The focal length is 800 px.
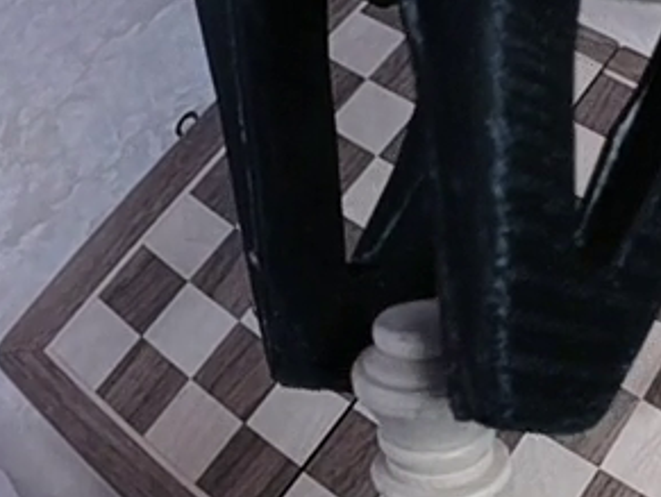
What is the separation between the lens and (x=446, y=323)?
0.209 ft

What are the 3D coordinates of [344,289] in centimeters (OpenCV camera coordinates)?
(0.1, 0.4, 8.7)

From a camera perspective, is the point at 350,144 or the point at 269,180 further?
the point at 350,144

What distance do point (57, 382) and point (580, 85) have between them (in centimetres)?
26.2

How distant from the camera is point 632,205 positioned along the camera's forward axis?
0.209 feet

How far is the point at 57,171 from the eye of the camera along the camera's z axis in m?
0.406

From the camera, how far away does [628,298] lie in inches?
2.52

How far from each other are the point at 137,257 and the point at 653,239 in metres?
0.303

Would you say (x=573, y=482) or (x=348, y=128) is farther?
(x=348, y=128)

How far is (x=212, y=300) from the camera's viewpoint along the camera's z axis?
329 millimetres

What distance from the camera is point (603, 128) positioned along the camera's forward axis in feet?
1.079

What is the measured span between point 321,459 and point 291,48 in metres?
0.227

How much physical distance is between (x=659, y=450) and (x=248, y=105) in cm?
23.9

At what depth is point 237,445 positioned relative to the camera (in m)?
0.300

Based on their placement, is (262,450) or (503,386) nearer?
(503,386)

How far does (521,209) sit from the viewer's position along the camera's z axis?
5.6cm

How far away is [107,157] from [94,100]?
40mm

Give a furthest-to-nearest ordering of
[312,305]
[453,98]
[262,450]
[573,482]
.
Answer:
[262,450]
[573,482]
[312,305]
[453,98]

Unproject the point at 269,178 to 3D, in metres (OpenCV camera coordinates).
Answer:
(-0.007, -0.007, 0.086)

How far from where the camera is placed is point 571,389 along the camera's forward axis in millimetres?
64

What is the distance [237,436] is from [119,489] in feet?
0.174

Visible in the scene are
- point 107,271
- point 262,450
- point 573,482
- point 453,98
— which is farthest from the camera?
point 107,271

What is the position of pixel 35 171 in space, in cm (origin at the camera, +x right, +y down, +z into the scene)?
(-15.8, -3.8, 41.0)
